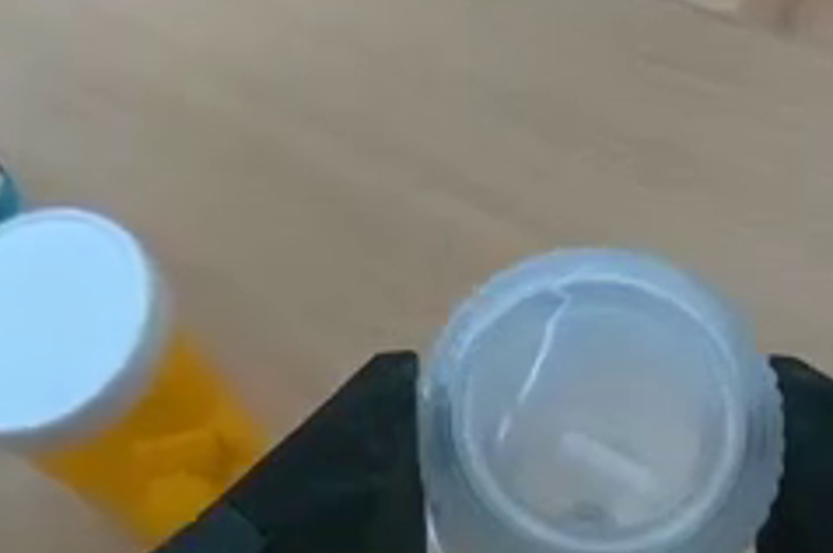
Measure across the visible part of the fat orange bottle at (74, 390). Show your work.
Real span: about 2.1 cm
Edges: (16, 449), (169, 295)
Span in pixels = sqrt((169 - 16)^2 + (449 - 295)^2) = 217 px
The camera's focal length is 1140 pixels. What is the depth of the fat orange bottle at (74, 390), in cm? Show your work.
Depth = focal length * real span / span in pixels = 1140 * 2.1 / 217 = 11.0 cm
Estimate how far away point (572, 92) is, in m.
0.199
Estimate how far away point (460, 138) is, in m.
0.196
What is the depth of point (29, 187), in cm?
20.1
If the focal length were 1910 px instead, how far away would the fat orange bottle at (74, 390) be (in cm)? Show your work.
Depth = focal length * real span / span in pixels = 1910 * 2.1 / 217 = 18.5 cm
